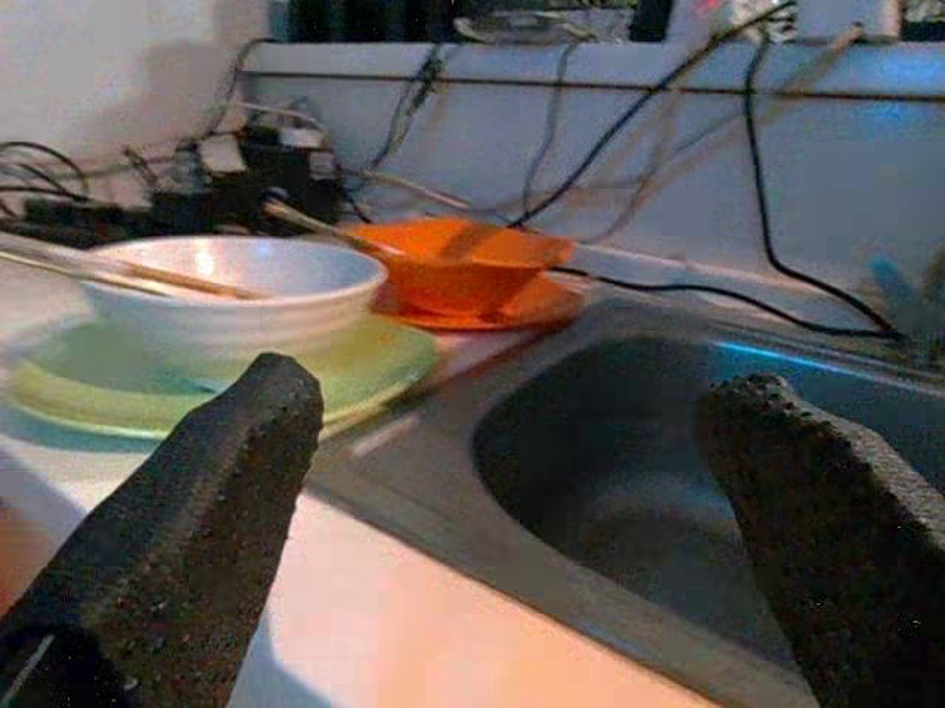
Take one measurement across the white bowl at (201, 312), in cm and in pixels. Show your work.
Physical size ~ 12.5 cm
Endpoints: (99, 312), (365, 312)
Size in the image = 365 - 99 = 266 px
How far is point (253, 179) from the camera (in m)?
0.742
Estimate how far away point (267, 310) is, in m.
0.272
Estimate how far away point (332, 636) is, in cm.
18.3
